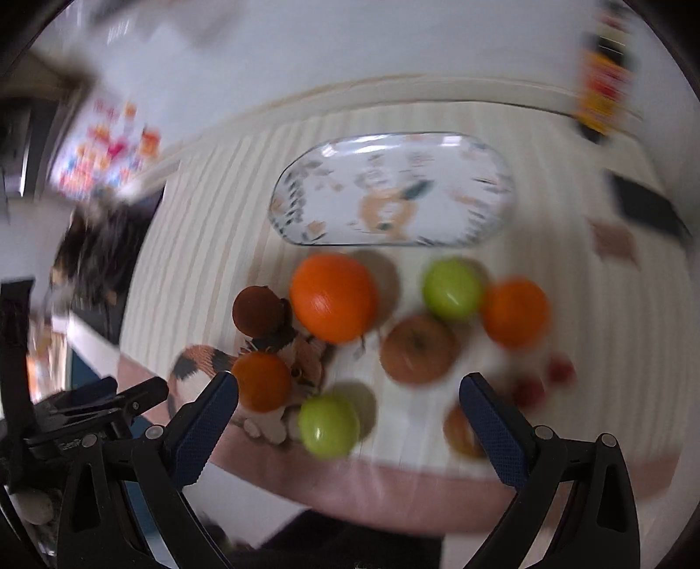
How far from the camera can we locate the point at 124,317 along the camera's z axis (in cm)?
41.8

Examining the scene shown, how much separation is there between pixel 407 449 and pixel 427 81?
44.6 centimetres

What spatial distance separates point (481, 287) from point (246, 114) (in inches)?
18.54

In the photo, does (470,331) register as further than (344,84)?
No

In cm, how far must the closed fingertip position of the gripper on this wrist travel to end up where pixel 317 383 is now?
14.4

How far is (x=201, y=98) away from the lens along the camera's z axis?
1.090ft

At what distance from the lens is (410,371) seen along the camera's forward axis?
7.14 inches

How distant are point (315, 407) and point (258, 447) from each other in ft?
0.367

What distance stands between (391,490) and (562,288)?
0.257 m

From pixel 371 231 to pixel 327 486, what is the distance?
0.269m

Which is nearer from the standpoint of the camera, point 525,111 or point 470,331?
point 470,331

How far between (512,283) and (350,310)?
0.450ft

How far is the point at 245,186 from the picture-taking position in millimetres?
378

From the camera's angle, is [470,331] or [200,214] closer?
[470,331]

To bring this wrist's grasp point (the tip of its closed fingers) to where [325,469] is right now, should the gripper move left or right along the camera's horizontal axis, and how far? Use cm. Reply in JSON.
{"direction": "left", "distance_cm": 2.4}

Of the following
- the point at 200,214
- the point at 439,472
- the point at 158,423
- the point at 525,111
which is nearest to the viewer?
the point at 439,472

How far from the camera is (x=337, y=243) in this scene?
285 millimetres

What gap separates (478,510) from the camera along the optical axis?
0.174 metres

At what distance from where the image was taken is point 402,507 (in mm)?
199

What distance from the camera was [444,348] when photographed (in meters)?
0.195

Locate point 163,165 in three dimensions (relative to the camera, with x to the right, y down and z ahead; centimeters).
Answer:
(-47.1, -33.6, 51.1)

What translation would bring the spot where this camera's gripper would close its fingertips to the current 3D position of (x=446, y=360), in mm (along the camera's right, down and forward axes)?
(72, 10, 61)

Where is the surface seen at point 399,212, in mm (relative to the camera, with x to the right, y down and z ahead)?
(55, -90, 273)

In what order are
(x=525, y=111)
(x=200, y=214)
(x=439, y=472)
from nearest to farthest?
(x=439, y=472) < (x=525, y=111) < (x=200, y=214)

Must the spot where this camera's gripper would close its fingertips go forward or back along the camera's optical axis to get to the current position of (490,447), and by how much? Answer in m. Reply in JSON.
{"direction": "back", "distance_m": 0.052}

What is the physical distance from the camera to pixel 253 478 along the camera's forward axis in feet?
0.825

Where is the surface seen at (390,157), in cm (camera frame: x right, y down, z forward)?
(5.1, -16.8, 29.2)
